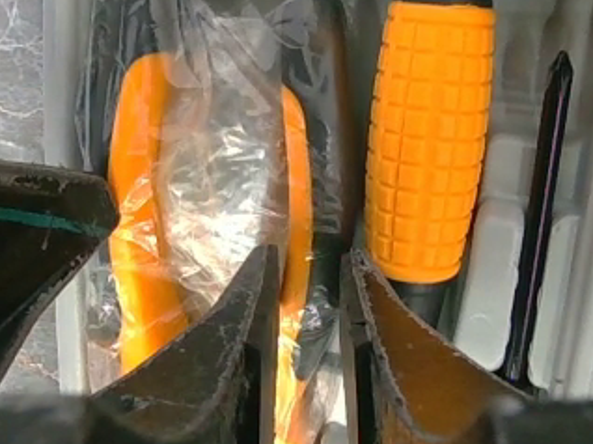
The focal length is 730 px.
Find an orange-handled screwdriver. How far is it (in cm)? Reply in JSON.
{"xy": [429, 107], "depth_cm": 13.0}
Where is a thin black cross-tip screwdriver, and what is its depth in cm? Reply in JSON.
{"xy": [554, 111], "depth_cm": 13.6}
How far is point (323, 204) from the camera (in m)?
0.144
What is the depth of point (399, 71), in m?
0.131
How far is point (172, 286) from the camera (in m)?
0.157
